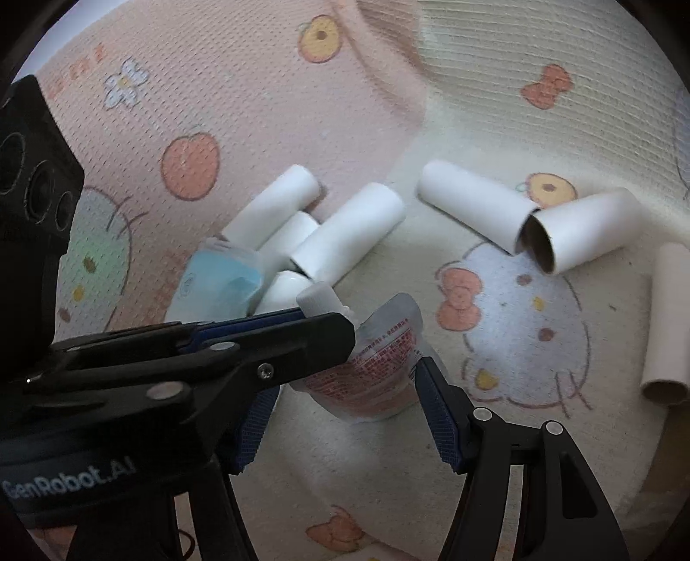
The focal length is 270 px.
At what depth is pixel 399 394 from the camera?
4.90 inches

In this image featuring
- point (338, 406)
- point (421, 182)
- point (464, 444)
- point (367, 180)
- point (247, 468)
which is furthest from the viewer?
point (367, 180)

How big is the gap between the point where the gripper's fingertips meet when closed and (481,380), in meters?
0.08

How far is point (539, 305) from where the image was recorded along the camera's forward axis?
137 mm

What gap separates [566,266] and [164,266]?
323 millimetres

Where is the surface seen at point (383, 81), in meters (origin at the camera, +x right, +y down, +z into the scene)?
(0.041, -0.231, 0.224)

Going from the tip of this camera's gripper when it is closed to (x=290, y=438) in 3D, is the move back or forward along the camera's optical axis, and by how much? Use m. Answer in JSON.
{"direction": "forward", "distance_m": 0.029}

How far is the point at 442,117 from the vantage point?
23.9 cm

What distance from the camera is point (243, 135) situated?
0.22m

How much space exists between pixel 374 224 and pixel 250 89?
197 millimetres

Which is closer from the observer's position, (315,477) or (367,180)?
(315,477)

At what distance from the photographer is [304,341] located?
79 mm

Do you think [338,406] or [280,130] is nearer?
[338,406]

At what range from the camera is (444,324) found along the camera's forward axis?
0.532 ft

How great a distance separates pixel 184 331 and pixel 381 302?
0.14m

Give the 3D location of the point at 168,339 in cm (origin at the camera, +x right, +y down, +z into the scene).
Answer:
(-6.7, 1.9, 8.3)

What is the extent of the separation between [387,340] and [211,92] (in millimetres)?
274

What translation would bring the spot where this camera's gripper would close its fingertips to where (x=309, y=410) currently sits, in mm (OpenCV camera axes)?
(-26, 44, 36)

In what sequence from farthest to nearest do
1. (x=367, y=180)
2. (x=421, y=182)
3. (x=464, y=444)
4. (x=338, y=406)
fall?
(x=367, y=180)
(x=421, y=182)
(x=338, y=406)
(x=464, y=444)

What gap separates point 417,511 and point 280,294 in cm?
16.4

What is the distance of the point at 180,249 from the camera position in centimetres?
21.6

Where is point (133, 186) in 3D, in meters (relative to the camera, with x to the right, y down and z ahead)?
(-0.193, -0.095, 0.168)

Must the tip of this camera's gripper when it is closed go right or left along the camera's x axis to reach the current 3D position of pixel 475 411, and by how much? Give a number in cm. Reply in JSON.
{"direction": "right", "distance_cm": 4.1}

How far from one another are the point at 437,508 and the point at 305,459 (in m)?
0.09

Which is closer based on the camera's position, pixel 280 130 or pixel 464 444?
pixel 464 444

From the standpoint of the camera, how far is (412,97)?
22.9 centimetres

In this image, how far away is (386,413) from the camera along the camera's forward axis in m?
0.14
